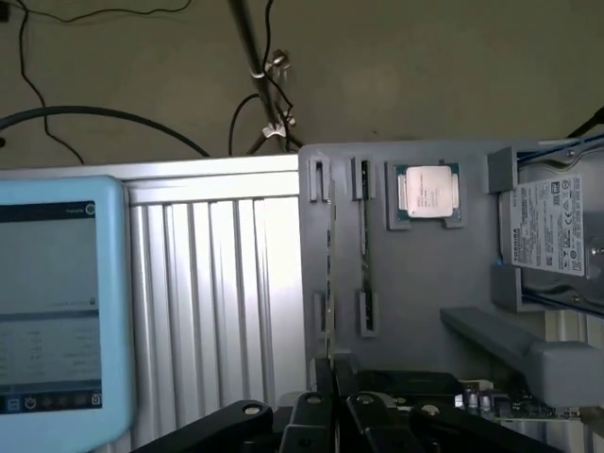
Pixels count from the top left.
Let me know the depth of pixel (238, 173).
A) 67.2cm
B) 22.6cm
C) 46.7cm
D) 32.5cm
D)
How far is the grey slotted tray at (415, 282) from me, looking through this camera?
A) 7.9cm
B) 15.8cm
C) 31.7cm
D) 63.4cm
C)
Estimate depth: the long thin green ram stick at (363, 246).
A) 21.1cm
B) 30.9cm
B)
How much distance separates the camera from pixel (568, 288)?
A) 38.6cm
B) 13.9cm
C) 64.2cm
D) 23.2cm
D)
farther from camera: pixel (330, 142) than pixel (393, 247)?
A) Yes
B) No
A)
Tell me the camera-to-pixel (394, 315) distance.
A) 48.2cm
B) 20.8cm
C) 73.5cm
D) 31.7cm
D)
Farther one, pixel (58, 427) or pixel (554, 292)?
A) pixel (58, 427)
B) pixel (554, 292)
A)
